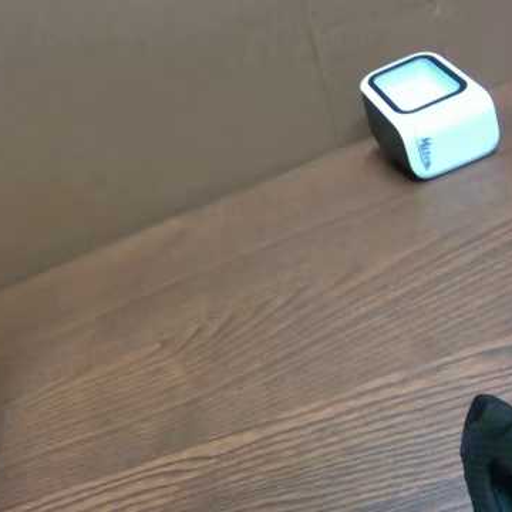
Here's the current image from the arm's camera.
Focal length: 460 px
Lateral offset direction of the scanner at 433,114 relative to the TCP: left or right? Pretty sure it's right.
How far ahead, along the approach direction, is the scanner at 433,114 from the gripper fingers? It's 15.1 inches.
